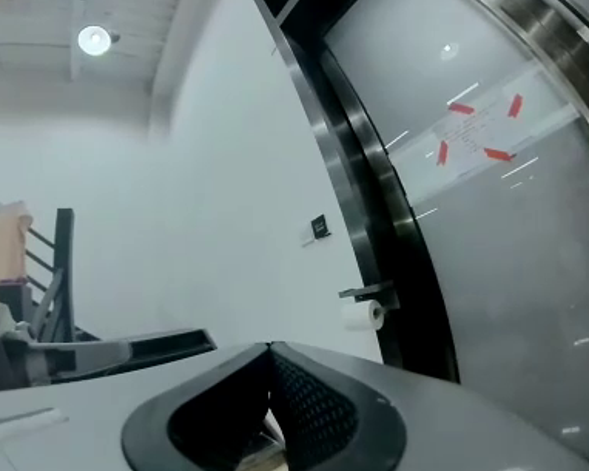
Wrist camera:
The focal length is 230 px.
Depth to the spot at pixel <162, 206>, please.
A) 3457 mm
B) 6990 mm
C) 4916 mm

A)

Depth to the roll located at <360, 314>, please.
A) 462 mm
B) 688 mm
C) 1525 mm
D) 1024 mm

B)

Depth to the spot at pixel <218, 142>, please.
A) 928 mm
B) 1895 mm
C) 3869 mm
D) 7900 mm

B)

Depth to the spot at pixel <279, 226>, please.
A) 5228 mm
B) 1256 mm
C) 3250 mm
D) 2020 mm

B)

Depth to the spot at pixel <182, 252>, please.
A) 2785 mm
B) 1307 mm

A)

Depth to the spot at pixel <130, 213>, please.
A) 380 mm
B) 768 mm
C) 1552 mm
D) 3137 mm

D)

